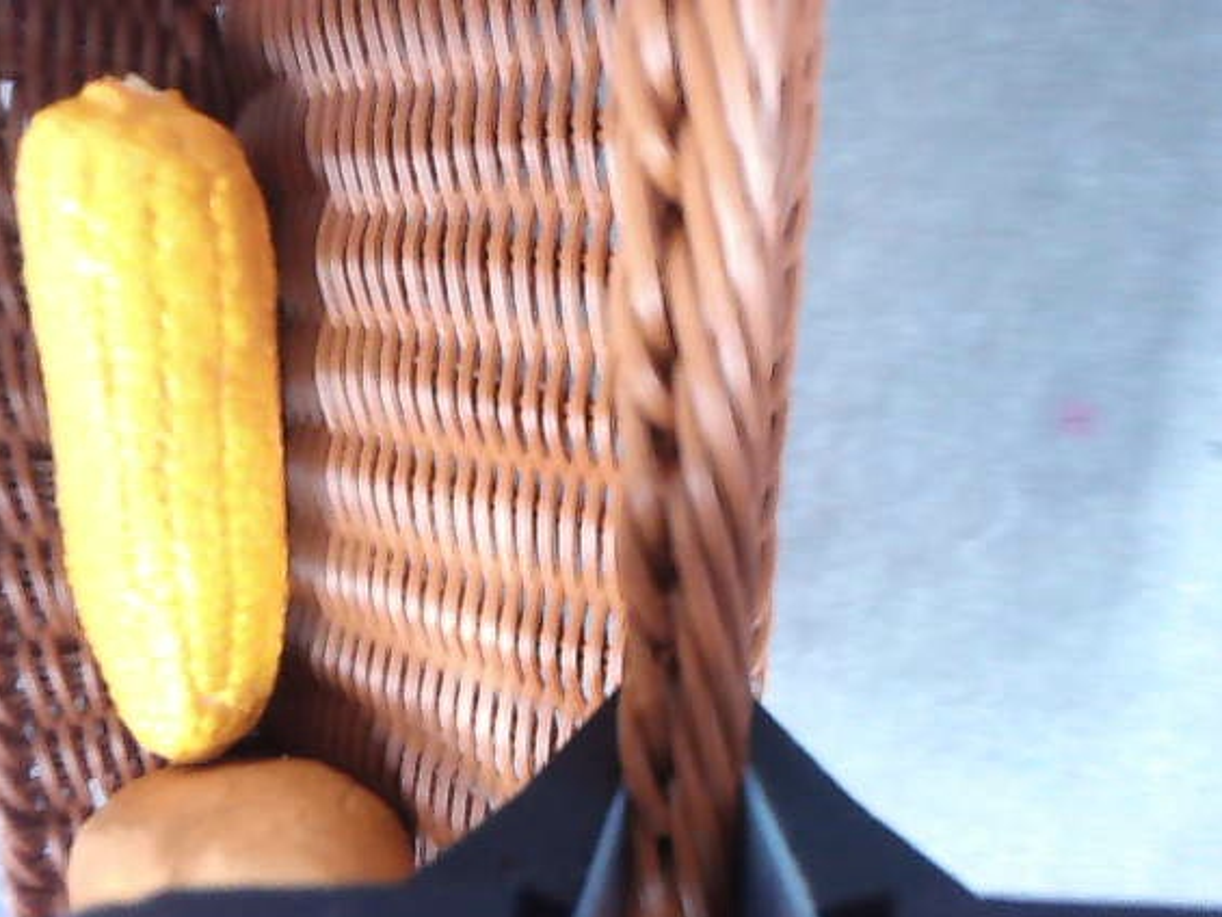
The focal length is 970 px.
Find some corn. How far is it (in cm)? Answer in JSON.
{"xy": [152, 412], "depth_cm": 18.8}
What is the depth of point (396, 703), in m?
0.207
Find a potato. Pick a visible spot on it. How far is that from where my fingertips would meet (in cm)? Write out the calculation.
Where the fingertips would meet: at (691, 704), depth ~ 13.4 cm
Potato: at (238, 829), depth ~ 19.7 cm
Forward = object depth - fingertip depth = 19.7 - 13.4 = 6.3 cm
Right of the fingertips ~ -9.1 cm
Down from the fingertips ~ 3.7 cm
Total distance = sqrt(forward**2 + right**2 + down**2) = sqrt(6.3**2 + (-9.1)**2 + 3.7**2) = 11.7 cm
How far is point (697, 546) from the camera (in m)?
0.096
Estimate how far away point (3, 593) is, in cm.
20.9
